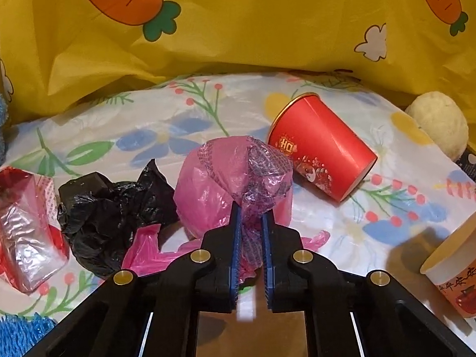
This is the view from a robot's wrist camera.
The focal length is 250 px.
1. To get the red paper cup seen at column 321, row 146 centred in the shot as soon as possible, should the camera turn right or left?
right
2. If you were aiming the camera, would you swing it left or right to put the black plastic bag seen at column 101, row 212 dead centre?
left
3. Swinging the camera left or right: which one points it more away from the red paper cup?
left
